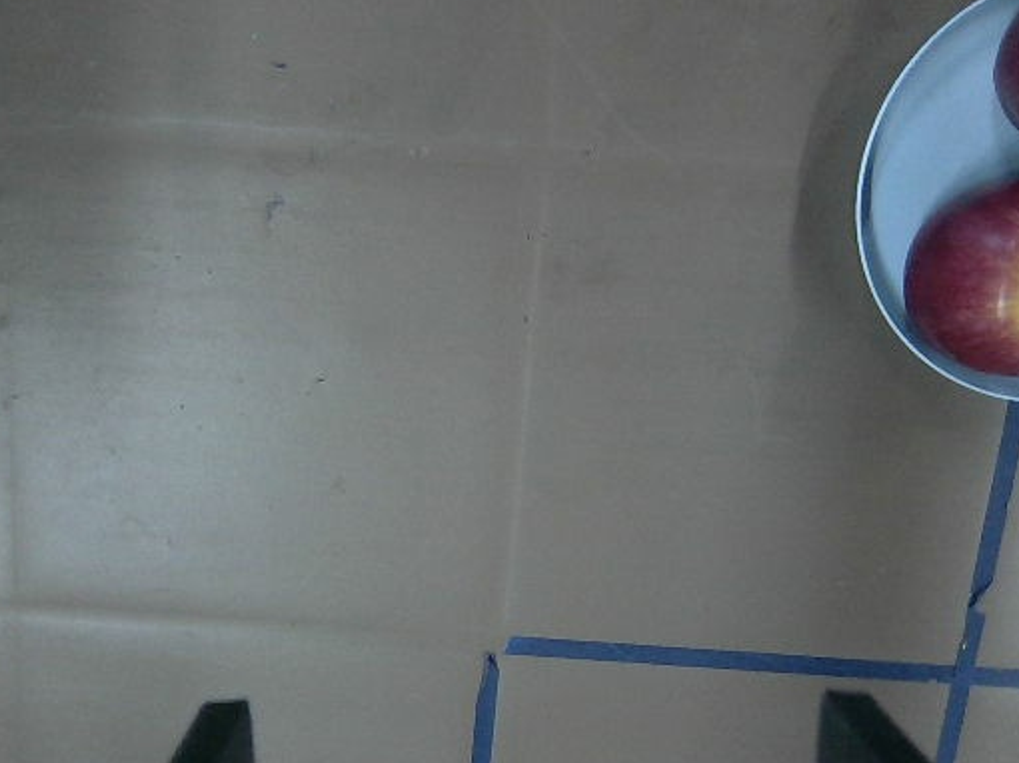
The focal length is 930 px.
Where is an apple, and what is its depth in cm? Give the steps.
Pixel: (1002, 264)
Opposite edges: (1000, 184), (1000, 372)
Apparent size = 372 − 184 = 188 px
Real size ≈ 7.4 cm
Distance = focal length × real size / apparent size = 930 × 7.4 / 188 = 36.6 cm
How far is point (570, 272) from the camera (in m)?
0.42
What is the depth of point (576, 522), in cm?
44.9
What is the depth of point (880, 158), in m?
0.40
